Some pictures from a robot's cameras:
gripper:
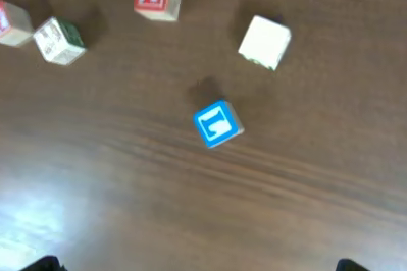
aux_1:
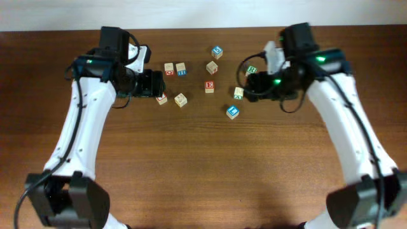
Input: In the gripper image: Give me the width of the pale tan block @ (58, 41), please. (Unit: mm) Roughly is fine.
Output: 44
